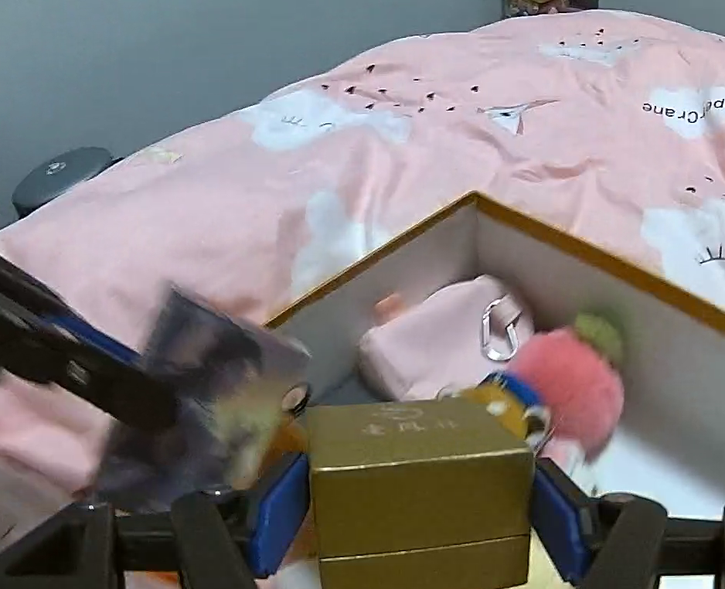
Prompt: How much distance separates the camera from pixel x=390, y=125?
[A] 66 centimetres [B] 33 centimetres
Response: [A] 66 centimetres

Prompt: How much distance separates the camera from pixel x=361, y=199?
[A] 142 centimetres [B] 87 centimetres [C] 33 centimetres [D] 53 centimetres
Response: [D] 53 centimetres

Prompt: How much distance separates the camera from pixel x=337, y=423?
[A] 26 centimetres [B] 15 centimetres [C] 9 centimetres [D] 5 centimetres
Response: [B] 15 centimetres

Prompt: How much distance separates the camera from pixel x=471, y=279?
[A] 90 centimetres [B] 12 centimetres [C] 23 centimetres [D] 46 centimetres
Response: [D] 46 centimetres

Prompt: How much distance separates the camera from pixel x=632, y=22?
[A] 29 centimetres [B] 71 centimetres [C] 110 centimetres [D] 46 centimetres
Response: [C] 110 centimetres

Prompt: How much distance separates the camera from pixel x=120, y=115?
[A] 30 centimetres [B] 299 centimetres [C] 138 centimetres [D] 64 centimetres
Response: [C] 138 centimetres

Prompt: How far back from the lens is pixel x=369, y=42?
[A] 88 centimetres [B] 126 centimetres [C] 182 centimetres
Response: [C] 182 centimetres

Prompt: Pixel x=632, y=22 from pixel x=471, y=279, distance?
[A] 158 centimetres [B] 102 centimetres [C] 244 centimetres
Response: [B] 102 centimetres

